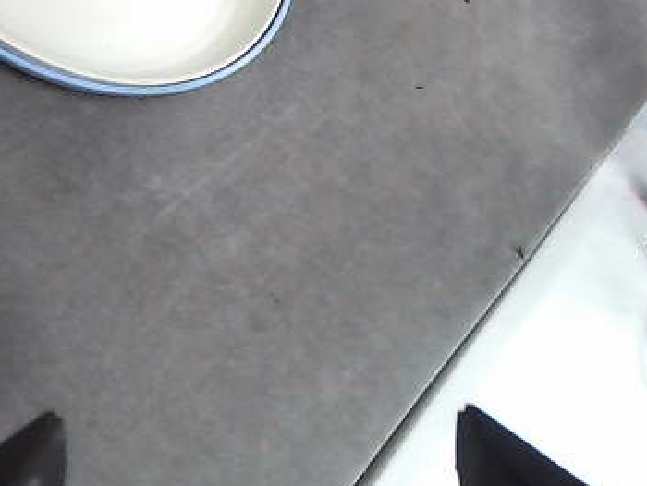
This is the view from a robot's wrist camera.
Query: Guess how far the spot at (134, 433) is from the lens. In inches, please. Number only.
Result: 13.1
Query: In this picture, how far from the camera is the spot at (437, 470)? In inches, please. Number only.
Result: 15.5
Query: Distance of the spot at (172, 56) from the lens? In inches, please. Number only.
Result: 15.4
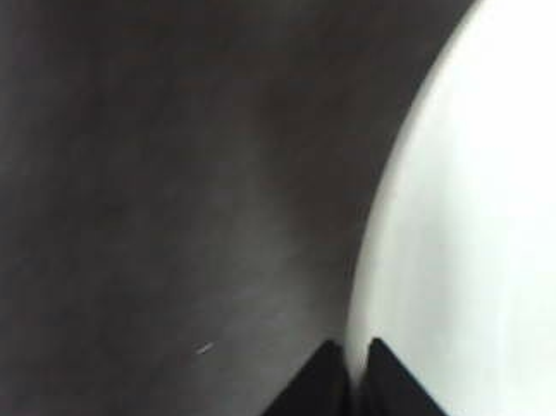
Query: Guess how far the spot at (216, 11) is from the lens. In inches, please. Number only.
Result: 10.1
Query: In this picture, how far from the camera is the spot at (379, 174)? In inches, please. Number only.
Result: 10.0
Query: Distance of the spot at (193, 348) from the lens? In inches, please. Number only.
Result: 9.5
